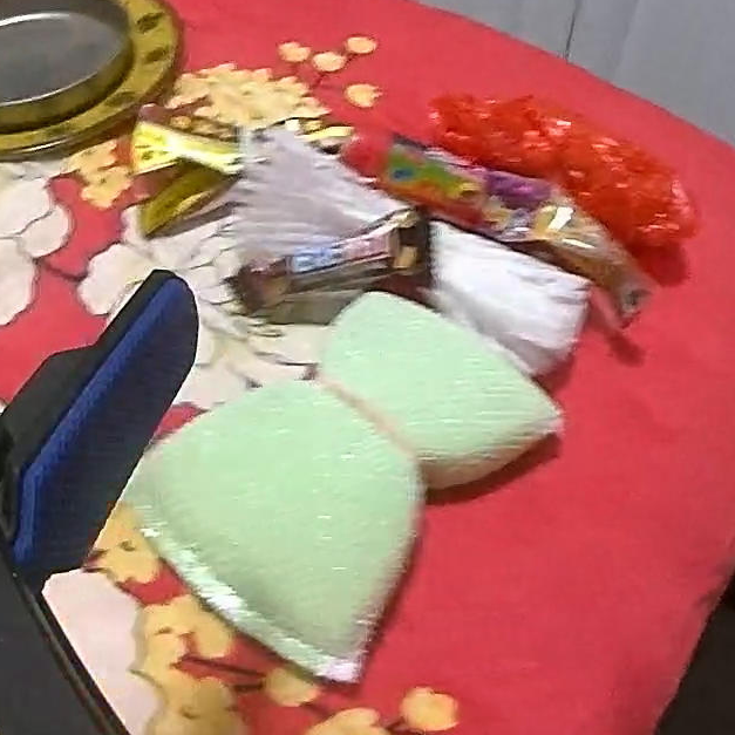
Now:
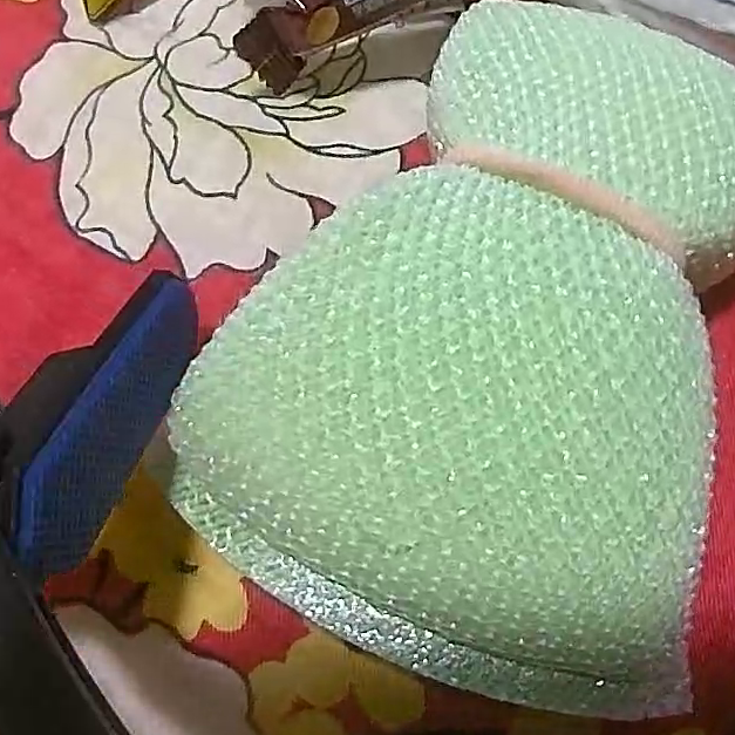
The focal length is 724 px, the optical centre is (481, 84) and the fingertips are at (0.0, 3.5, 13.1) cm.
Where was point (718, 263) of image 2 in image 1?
[449, 470]
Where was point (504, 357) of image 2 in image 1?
[311, 484]
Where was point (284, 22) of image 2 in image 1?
[255, 280]
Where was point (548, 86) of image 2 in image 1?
[383, 354]
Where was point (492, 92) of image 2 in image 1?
[353, 348]
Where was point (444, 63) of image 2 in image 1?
[336, 326]
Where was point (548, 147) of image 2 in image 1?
[370, 387]
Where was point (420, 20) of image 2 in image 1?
[337, 292]
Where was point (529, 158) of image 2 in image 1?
[357, 391]
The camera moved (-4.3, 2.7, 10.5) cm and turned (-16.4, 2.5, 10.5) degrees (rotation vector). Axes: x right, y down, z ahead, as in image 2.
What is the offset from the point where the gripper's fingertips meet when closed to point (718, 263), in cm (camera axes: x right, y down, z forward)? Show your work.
In image 1: (449, 470)
Lens distortion: significant, but it mostly cancels in the depth
With the camera's turn undone = (449, 470) rotated by (16.4, -2.5, -10.5) degrees = (468, 237)
Disparity in x = 468 - 718 = -250 px
Pixels from centre = 468 - 481 = -13 px
Depth = (focal length · move right - pixels from centre · move ahead) / disparity = (724 · (-4.3) - (-13) · 10.5) / (-250) = (-3113.2 - (-136.5)) / (-250) = -2976.7 / (-250) = 11.9 cm
Right of the camera ≈ 4.1 cm
Down from the camera ≈ 3.1 cm
From the fingertips = (right, down, depth) - fingertips = (4.1, 3.1, 11.9) - (0.0, 3.5, 13.1) = (4.1, -0.4, -1.2) cm
Between the fingers? maybe
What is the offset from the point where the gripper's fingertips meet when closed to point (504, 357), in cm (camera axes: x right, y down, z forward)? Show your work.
In image 1: (311, 484)
Lens distortion: too large to triangulate
Estimated depth ≈ 9.2 cm
Right of the camera ≈ 0.3 cm
Down from the camera ≈ 3.7 cm
From the fingertips = (right, down, depth) - fingertips = (0.3, 3.7, 9.2) - (0.0, 3.5, 13.1) = (0.3, 0.2, -3.9) cm
Between the fingers? maybe
